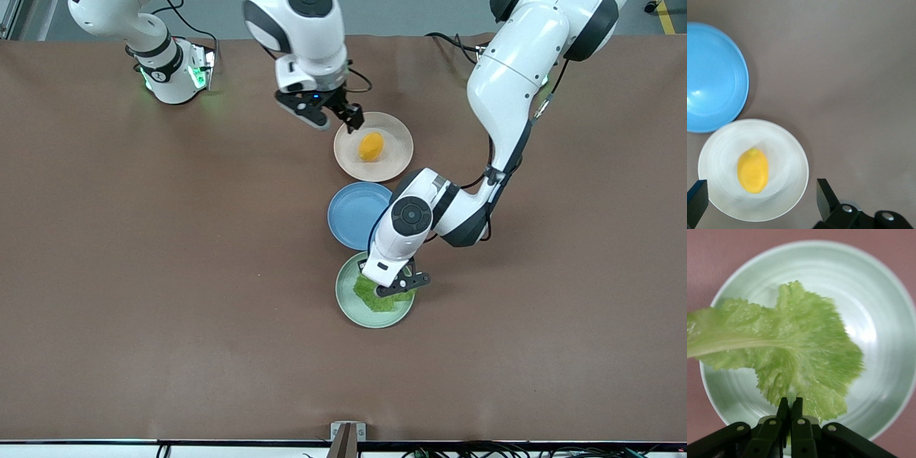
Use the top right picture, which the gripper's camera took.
The lateral move that lines the hand up with the blue plate located at (692, 76) is fourteen centimetres left.
The sideways correction needed to align the end effector with the cream plate located at (788, 148) is four centimetres right.
The lemon located at (753, 170) is located eighteen centimetres from the end effector's fingertips.
Along the tool axis, the blue plate located at (692, 76) sits beyond the tool tip by twenty centimetres.
